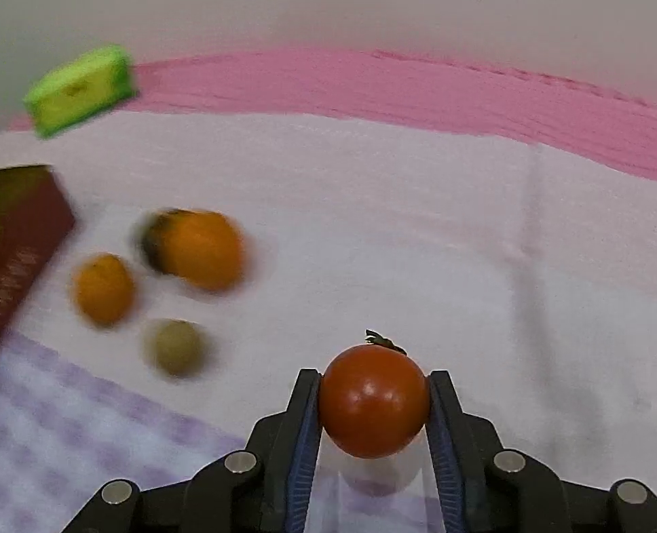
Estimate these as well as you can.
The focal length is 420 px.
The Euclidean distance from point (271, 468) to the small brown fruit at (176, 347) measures 10.4 cm.
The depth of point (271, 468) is 7.0 cm.
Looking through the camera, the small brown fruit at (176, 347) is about 16.0 cm away.
